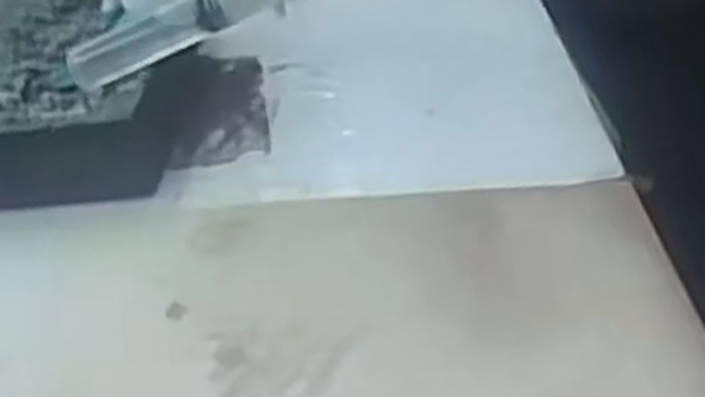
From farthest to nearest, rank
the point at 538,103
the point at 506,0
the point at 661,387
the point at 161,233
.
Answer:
the point at 506,0 > the point at 538,103 > the point at 161,233 > the point at 661,387

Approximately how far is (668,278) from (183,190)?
6.78 inches

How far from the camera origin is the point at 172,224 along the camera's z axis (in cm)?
41.0

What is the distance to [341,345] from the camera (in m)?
0.348

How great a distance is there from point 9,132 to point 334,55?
0.148 metres

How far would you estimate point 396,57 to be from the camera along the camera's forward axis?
1.614 feet

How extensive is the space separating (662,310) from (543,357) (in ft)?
0.134

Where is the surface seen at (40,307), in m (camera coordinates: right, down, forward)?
(-0.099, 0.034, 0.374)

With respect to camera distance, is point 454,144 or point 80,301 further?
point 454,144

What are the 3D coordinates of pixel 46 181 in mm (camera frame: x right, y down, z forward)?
(-109, -6, 418)

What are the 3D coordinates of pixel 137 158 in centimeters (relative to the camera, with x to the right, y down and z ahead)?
(-7.6, -1.4, 41.6)

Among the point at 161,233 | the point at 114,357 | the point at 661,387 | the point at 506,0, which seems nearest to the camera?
the point at 661,387

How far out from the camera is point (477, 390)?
0.323 meters

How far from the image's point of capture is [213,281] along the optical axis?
1.250ft

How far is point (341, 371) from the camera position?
0.338 m

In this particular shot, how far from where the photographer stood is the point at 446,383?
32.6 cm

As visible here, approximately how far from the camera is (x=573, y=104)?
1.483 ft

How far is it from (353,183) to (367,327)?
78 mm

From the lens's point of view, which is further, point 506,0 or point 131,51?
point 506,0

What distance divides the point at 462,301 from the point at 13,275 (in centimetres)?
14.7

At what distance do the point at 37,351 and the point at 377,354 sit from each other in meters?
0.104

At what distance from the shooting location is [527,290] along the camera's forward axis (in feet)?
1.190
